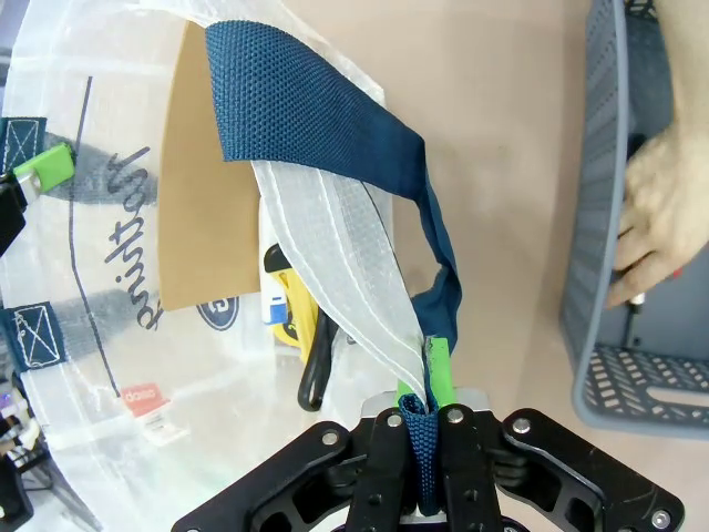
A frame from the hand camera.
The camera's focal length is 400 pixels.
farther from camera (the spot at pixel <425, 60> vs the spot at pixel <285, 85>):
The spot at pixel <425, 60>
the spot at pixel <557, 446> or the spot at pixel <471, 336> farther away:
The spot at pixel <471, 336>
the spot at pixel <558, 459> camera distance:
81 millimeters
